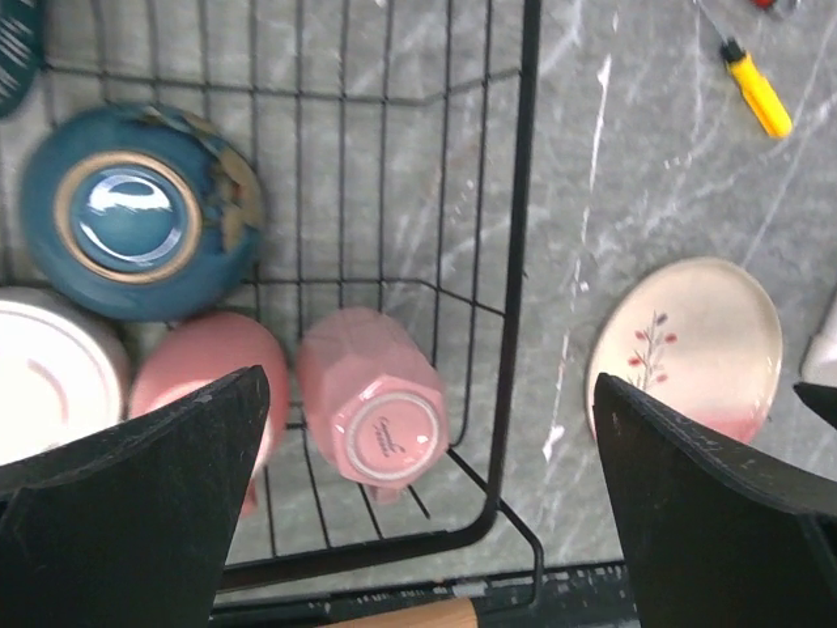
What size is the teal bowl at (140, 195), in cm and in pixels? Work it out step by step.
True size ≈ 10.8 cm
Opposite edges: (141, 104), (141, 321)
Size in the image = 321 - 104 = 217 px
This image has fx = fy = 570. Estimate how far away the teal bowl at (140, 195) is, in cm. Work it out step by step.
Depth = focal length * true size / size in the image = 570 * 10.8 / 217 = 28.4 cm
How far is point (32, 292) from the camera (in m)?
0.302
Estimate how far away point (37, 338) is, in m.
0.277
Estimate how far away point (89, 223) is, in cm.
25.7
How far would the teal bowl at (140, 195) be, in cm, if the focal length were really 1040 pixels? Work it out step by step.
Depth = focal length * true size / size in the image = 1040 * 10.8 / 217 = 51.8 cm
